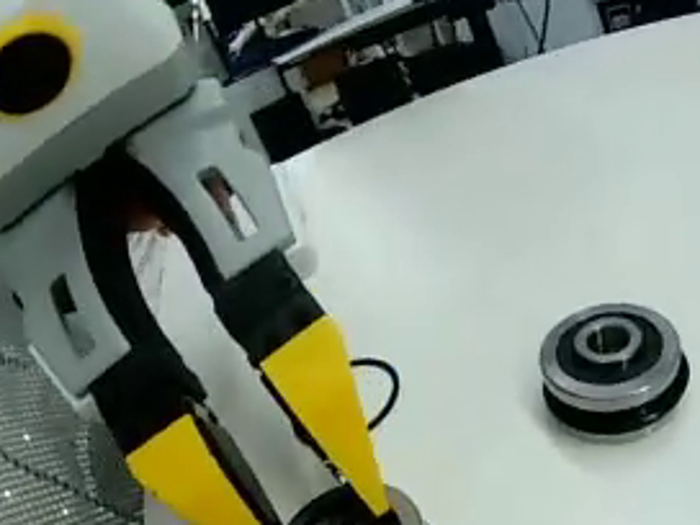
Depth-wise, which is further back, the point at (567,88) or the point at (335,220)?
point at (567,88)
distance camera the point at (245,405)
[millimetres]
222
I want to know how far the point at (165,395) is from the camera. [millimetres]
123
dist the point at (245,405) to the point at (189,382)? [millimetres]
98
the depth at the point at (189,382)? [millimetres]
129
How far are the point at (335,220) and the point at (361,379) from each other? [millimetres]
177
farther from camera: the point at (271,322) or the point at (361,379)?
point at (361,379)
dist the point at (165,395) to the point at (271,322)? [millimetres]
31
